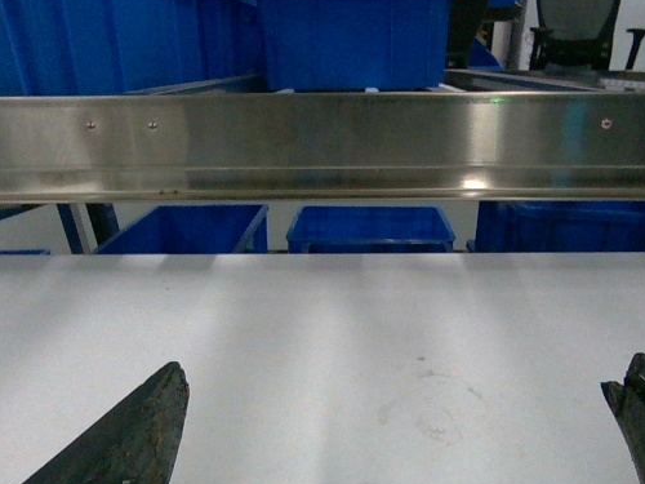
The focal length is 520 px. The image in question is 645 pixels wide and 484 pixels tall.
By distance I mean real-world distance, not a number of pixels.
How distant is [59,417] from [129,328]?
106mm

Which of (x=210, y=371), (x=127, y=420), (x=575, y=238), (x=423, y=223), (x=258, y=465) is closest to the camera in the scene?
(x=127, y=420)

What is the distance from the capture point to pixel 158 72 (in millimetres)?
728

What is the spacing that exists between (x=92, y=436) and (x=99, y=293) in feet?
1.618

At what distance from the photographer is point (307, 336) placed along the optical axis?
45.7cm

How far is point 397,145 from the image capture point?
48.7 cm

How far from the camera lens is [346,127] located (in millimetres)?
481

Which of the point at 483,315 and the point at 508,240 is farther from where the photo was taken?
the point at 508,240

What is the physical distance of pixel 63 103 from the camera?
1.589 feet

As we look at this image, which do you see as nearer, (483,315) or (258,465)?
(258,465)

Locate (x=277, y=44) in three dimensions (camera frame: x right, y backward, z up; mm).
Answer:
(-78, -953, 352)

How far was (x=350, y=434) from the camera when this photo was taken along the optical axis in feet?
1.159

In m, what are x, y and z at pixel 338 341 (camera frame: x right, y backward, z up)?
(0.014, -0.447, -0.086)

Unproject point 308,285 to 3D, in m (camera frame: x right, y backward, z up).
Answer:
(-0.013, -0.531, -0.045)

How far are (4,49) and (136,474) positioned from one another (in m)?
0.516

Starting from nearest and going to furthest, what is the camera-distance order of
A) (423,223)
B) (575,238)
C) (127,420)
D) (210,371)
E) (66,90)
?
(127,420) < (210,371) < (66,90) < (575,238) < (423,223)

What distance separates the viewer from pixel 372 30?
3.052 ft

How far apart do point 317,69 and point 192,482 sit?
79.5 cm

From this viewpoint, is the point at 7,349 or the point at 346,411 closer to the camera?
the point at 346,411

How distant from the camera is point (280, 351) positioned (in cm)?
43.8

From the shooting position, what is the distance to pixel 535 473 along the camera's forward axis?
0.316 m

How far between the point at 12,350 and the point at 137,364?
0.117m

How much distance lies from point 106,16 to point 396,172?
0.341m
